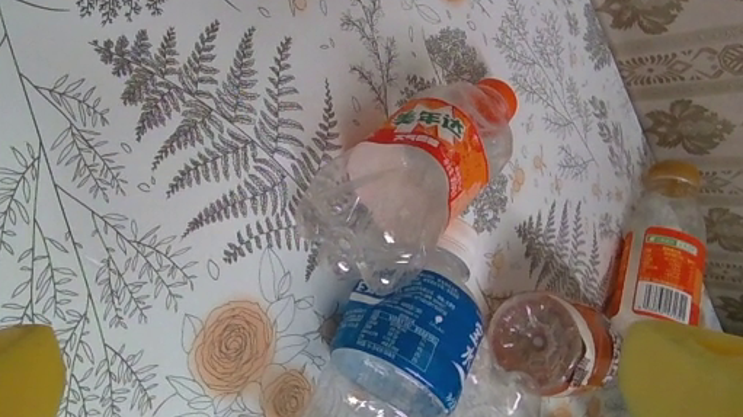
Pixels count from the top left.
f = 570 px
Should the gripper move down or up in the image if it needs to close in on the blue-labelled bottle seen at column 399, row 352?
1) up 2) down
2
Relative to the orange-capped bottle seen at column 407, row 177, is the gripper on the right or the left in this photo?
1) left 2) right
1
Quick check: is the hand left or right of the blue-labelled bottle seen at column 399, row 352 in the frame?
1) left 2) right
1
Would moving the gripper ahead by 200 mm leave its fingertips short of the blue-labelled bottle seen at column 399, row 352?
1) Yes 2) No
2
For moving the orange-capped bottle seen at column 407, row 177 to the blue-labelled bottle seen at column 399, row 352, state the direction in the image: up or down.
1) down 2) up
1
